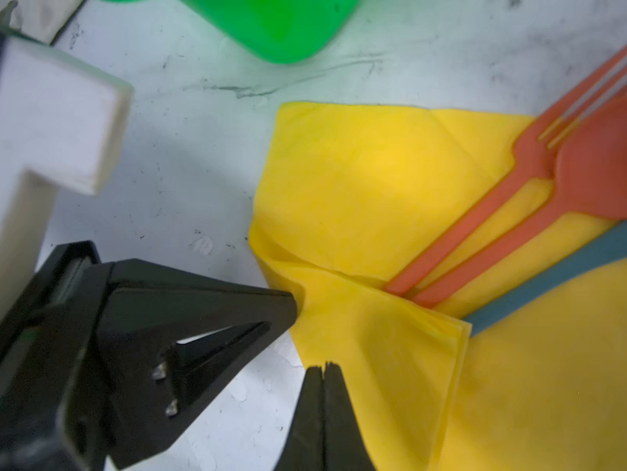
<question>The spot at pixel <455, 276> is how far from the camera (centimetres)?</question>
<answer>11.6</answer>
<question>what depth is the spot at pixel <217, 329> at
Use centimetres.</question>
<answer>11.1</answer>
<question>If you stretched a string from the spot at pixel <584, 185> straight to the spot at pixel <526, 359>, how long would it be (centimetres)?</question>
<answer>6.9</answer>
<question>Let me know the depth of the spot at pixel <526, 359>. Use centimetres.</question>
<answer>10.8</answer>
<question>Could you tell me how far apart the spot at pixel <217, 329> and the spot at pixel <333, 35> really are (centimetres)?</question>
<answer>15.6</answer>
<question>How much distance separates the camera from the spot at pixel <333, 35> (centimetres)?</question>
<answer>14.9</answer>
